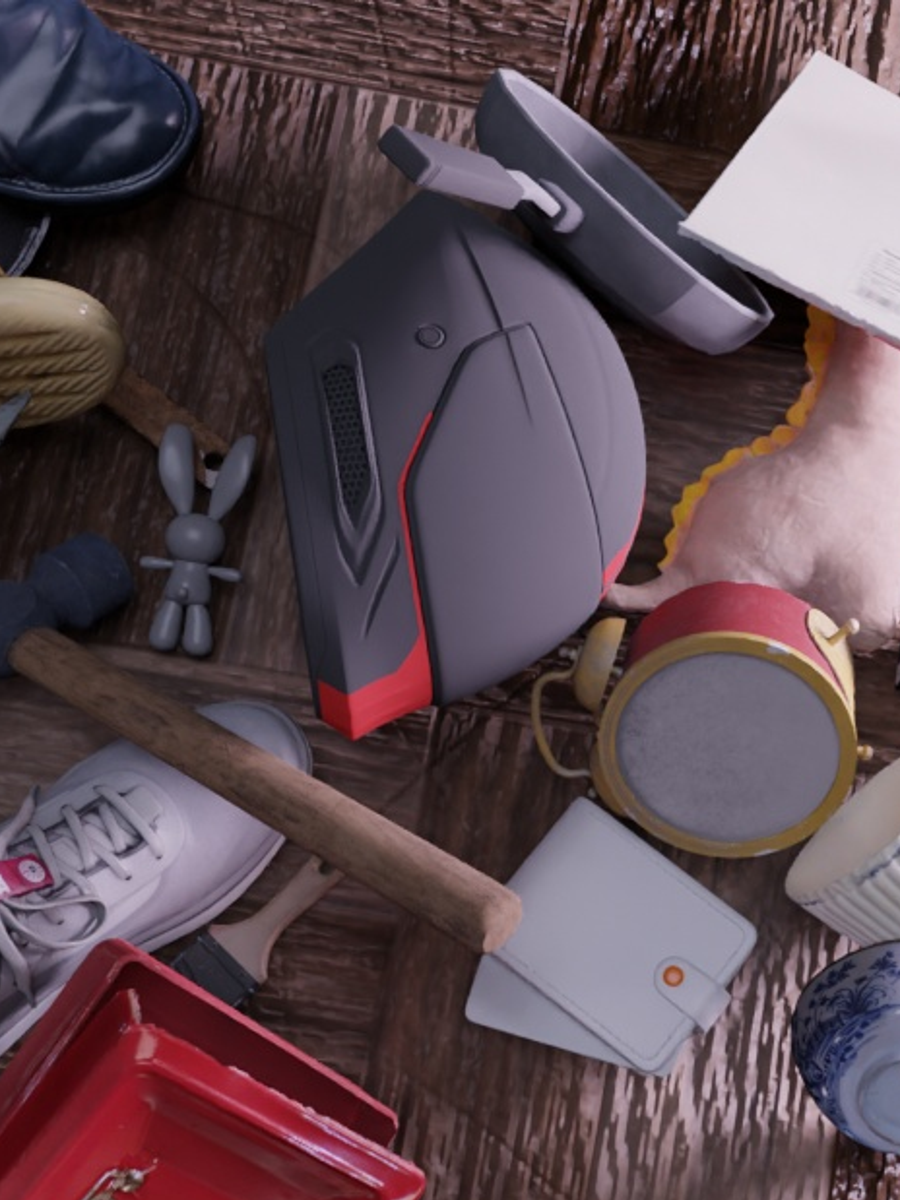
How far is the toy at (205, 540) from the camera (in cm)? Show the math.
Endpoints: (187, 429), (155, 650)
Real size ~ 10.9 cm
Size in the image = sqrt((187 - 155)**2 + (650 - 429)**2) = 223 px
Focal length ~ 1780 px
Depth = focal length * real size / size in the image = 1780 * 10.9 / 223 = 87.0 cm
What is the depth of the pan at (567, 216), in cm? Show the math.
Endpoints: (393, 129), (744, 346)
Real size ~ 18.3 cm
Size in the image = sqrt((744 - 393)**2 + (346 - 129)**2) = 413 px
Depth = focal length * real size / size in the image = 1780 * 18.3 / 413 = 78.9 cm
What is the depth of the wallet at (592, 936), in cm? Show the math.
Endpoints: (514, 873), (713, 1024)
Real size ~ 11.8 cm
Size in the image = sqrt((713 - 514)**2 + (1024 - 873)**2) = 250 px
Depth = focal length * real size / size in the image = 1780 * 11.8 / 250 = 84.0 cm
